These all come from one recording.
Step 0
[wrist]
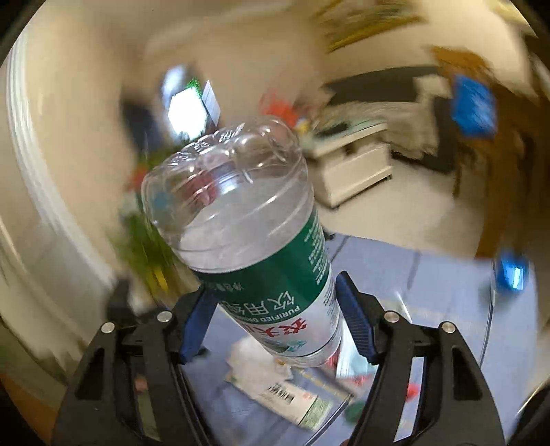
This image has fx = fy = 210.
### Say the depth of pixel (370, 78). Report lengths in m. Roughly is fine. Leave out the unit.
1.96

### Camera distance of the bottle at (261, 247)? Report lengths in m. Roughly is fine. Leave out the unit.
0.08

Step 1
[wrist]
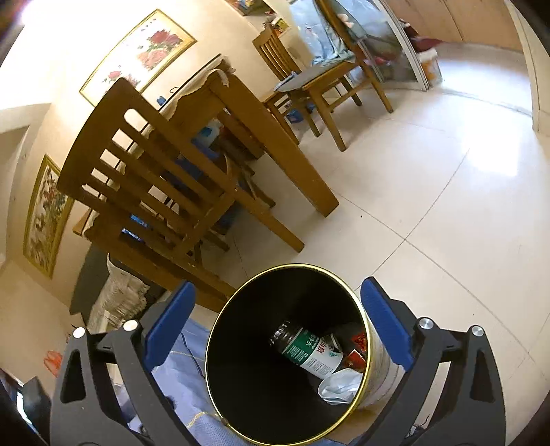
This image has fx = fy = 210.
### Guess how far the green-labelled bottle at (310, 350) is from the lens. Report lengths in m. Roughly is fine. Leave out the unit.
0.29

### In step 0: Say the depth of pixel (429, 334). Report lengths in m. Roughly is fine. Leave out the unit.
0.07

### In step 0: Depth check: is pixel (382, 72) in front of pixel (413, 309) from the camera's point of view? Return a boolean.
False

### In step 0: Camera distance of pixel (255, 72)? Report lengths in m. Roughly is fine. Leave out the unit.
2.77

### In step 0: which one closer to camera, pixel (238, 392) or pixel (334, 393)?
pixel (334, 393)

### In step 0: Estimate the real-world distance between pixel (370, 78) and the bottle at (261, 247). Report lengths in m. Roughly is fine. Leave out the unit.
2.81

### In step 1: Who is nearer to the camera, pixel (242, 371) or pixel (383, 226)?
pixel (242, 371)

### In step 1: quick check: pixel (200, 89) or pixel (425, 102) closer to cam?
pixel (200, 89)

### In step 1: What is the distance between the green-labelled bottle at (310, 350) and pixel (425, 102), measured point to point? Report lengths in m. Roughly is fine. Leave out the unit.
1.40

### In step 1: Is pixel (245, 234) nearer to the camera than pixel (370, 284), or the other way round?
pixel (370, 284)

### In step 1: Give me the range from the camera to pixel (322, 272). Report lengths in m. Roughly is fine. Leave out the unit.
0.24

